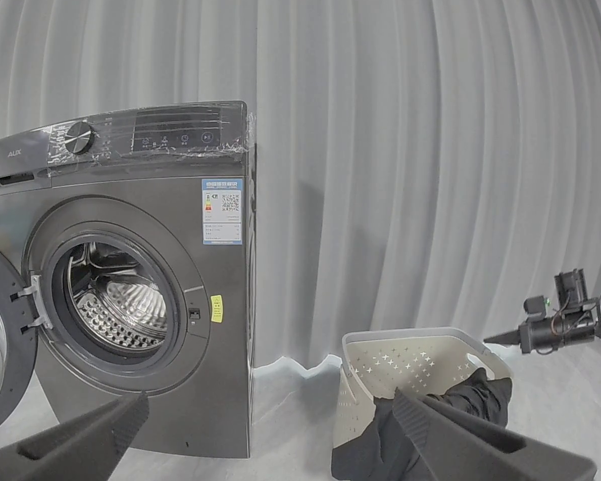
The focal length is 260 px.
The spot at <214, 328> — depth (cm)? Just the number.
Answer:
47.1
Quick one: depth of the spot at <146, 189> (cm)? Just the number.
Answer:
40.2
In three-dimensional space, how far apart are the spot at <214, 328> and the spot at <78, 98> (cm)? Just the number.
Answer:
103.6
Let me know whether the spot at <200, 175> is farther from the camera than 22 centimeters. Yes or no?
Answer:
yes
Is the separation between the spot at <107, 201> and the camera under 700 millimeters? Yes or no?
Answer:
yes
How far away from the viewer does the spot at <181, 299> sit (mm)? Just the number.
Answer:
461
